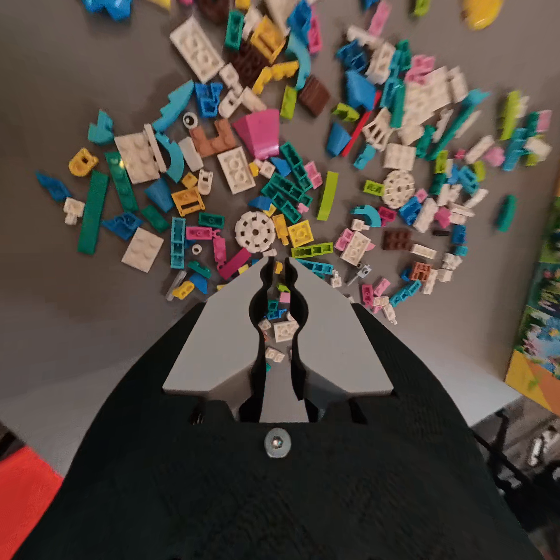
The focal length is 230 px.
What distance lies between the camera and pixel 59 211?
0.443 ft

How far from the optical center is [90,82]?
12.4cm

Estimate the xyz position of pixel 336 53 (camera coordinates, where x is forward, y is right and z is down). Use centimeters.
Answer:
(14.9, 3.6, -14.4)

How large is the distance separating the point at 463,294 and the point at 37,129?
0.35 meters

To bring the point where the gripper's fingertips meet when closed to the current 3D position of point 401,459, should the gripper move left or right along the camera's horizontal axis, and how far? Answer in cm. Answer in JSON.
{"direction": "right", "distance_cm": 2.5}

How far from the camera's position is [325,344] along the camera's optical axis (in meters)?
0.08

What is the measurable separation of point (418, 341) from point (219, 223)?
0.737 ft

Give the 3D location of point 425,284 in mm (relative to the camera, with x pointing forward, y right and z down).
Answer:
(218, 135, 4)

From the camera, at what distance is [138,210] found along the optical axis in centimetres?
14.5

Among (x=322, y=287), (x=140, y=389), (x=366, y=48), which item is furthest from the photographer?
(x=366, y=48)

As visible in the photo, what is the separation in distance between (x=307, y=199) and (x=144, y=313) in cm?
14.0

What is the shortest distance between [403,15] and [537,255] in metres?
0.26

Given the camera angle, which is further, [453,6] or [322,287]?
[453,6]

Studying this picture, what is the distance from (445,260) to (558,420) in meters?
2.82

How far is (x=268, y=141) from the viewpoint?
5.86 inches

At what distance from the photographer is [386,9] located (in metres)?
0.15

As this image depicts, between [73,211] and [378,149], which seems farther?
[378,149]

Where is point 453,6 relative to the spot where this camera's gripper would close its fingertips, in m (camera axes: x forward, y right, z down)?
(0.009, 0.120, -0.175)

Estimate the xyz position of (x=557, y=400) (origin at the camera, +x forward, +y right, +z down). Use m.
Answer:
(0.251, 0.296, 0.129)

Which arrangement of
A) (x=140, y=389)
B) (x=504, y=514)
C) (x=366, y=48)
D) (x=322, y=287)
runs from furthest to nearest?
1. (x=366, y=48)
2. (x=322, y=287)
3. (x=140, y=389)
4. (x=504, y=514)

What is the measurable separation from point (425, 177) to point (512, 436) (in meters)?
2.50

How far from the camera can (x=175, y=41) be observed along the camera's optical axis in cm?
12.4

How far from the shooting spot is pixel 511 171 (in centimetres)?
21.3

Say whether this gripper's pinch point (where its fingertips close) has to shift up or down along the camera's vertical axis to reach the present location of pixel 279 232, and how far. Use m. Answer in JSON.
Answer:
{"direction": "up", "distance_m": 0.021}

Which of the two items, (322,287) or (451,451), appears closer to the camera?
(451,451)

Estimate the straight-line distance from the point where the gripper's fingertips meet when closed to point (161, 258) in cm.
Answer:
7.9

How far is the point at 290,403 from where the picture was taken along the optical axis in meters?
0.22
